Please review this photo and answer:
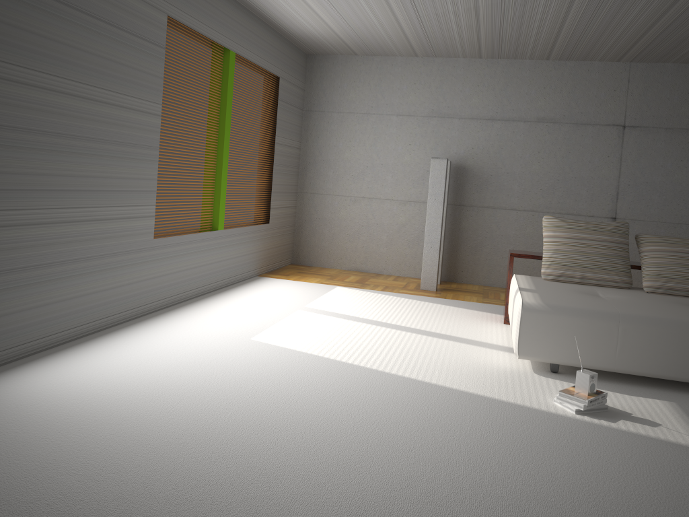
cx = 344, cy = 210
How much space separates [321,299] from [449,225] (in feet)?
8.87

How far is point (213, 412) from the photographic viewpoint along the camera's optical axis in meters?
3.20

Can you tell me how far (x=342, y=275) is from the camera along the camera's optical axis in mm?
8240

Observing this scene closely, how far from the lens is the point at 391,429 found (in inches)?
124

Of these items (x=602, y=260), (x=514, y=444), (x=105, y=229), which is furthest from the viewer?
(x=602, y=260)

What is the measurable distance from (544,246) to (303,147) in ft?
14.0

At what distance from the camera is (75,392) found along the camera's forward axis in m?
3.33

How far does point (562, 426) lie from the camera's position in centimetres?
338

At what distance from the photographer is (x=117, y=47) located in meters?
4.48

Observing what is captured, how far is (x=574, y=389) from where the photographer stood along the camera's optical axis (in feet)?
12.3

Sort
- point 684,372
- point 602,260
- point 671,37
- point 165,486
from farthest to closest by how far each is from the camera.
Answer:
1. point 671,37
2. point 602,260
3. point 684,372
4. point 165,486

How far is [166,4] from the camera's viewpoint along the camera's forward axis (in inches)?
200

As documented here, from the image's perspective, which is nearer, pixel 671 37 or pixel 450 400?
pixel 450 400

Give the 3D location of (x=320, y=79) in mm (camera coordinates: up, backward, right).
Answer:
(1940, -8805, -354)

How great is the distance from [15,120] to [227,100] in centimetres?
294

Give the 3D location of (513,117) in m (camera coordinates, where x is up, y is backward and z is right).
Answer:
(1.28, -8.17, 2.32)

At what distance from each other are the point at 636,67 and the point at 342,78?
3.97 meters

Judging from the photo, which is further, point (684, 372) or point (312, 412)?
point (684, 372)

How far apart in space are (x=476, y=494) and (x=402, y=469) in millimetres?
347

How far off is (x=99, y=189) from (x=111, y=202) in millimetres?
180

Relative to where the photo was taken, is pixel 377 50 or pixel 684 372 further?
pixel 377 50

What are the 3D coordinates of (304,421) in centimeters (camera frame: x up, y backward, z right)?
(-112, -318, -21)

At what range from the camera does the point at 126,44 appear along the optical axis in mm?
4579
